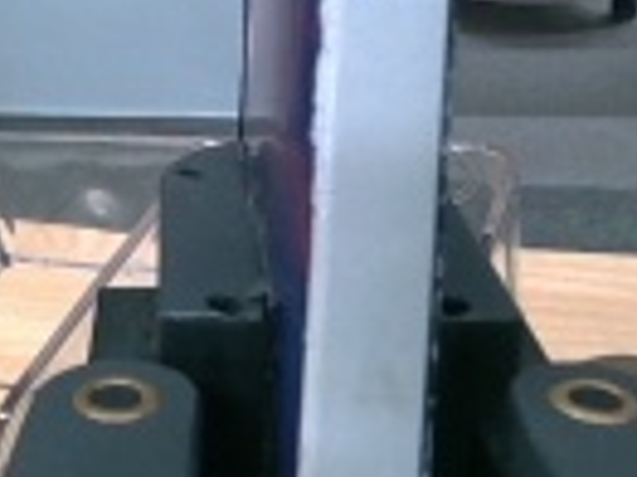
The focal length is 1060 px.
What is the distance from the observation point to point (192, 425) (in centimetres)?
7.1

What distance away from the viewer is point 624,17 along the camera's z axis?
183.5 centimetres

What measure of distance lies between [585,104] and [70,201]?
4.707 ft

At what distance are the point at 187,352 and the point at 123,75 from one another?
1.678m

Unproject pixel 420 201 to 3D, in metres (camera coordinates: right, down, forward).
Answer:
(0.006, -0.002, 0.065)

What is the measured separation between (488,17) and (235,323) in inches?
74.75

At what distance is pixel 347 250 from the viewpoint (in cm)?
6.5

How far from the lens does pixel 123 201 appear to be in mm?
301

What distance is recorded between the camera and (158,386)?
7.5 cm

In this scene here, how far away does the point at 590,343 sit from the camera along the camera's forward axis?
0.400 meters

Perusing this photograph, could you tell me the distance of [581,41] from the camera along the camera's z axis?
5.901ft

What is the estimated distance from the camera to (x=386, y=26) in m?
0.063

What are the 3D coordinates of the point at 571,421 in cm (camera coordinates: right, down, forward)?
(1.7, 1.2, 7.4)

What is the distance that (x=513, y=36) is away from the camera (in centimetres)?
184.6

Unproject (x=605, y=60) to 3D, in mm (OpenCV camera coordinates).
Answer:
(452, -286, 1731)
